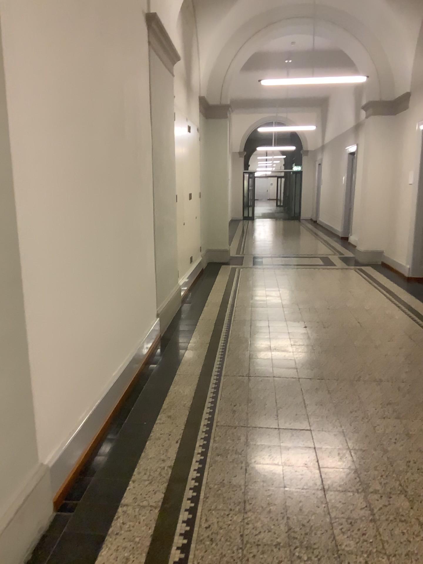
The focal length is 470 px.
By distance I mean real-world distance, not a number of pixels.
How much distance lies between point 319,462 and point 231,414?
743 mm

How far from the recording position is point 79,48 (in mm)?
2539

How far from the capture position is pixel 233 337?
4691mm

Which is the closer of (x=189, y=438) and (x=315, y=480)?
(x=315, y=480)

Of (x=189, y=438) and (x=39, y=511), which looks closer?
(x=39, y=511)

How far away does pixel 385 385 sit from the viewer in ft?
11.7

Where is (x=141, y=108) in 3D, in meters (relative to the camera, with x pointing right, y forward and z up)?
(-0.57, 3.82, 1.37)

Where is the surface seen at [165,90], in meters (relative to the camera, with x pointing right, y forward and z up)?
(-0.46, 4.75, 1.89)

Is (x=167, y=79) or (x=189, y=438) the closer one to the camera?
(x=189, y=438)

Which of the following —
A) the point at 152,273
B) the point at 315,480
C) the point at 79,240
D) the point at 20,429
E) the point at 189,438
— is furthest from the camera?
the point at 152,273

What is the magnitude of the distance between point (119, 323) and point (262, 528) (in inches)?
72.8

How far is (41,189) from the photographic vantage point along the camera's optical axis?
2.11 metres

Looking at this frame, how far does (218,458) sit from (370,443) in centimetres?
91

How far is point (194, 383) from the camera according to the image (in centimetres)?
365

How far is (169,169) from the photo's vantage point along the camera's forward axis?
190 inches

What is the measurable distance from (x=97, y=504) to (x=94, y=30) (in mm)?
2619

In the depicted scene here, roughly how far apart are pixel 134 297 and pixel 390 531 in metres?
2.53

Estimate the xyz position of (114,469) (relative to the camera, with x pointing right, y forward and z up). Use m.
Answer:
(-0.52, 2.53, -1.05)

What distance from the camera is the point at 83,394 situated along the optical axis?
2.72m

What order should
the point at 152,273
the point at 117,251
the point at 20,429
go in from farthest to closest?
the point at 152,273, the point at 117,251, the point at 20,429

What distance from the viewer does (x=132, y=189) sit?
12.3 ft

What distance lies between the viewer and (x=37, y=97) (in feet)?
6.77

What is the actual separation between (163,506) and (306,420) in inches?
46.7
